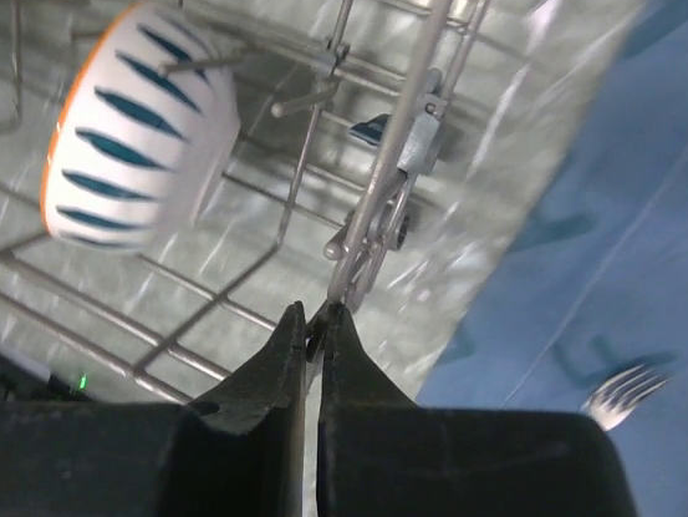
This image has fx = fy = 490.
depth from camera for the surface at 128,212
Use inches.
8
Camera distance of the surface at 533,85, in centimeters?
24
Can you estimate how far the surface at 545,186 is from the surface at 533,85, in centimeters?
5
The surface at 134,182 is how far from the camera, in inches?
7
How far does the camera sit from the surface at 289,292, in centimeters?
33
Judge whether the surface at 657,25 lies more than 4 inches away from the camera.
yes
